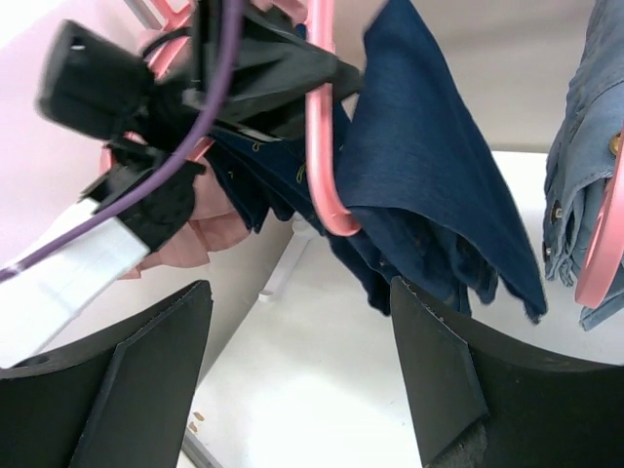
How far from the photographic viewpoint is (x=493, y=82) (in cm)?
61.1

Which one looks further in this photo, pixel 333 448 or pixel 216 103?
pixel 333 448

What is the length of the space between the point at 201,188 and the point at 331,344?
0.329m

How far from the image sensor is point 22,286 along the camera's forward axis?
26.2 cm

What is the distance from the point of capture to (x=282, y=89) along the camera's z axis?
0.725 feet

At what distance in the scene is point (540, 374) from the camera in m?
0.052

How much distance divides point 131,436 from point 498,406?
0.248ft

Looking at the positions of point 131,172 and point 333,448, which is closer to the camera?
point 131,172

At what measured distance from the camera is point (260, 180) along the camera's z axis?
0.487m

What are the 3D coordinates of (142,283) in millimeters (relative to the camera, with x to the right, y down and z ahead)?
(-291, 79, 653)

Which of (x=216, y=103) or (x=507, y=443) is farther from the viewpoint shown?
(x=216, y=103)

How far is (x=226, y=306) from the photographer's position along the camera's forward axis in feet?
2.570

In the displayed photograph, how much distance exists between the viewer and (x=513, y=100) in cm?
61.7

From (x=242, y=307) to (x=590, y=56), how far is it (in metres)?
0.694

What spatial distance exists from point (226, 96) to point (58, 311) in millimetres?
197

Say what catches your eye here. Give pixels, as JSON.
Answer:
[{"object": "trousers", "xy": [429, 175]}, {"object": "hanger", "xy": [321, 128]}]

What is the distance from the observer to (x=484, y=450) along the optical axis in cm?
7.0

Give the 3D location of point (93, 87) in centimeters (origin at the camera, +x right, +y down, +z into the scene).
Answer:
(-14.6, -9.9, 25.2)
